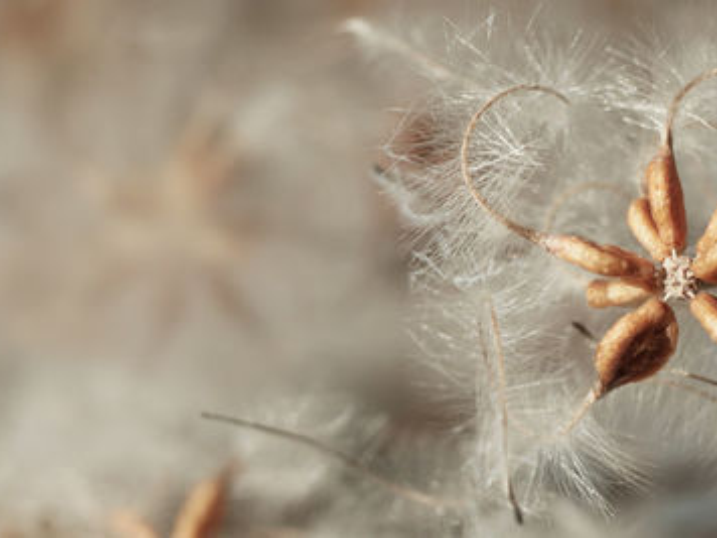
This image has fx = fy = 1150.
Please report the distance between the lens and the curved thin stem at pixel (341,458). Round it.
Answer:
Its depth is about 5 cm.
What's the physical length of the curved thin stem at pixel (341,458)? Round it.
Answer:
around 1 cm
